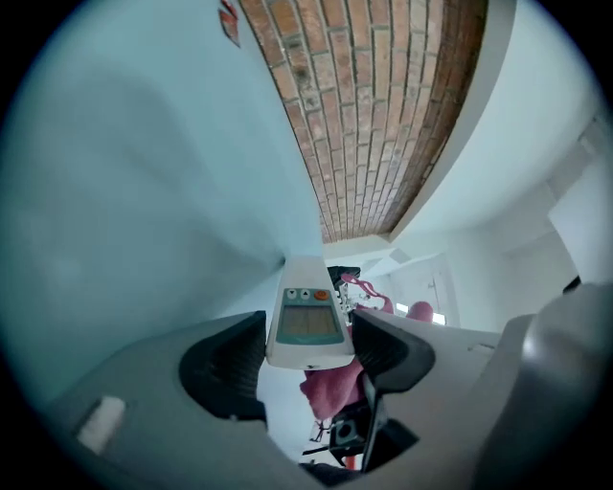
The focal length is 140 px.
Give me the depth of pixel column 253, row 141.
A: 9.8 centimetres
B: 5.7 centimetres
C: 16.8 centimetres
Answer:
C
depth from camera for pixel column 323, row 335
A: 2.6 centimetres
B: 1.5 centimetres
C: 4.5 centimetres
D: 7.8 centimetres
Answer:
D
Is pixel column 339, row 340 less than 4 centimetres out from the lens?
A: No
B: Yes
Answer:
A
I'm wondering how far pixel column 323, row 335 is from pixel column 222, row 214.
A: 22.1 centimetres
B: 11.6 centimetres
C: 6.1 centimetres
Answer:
B
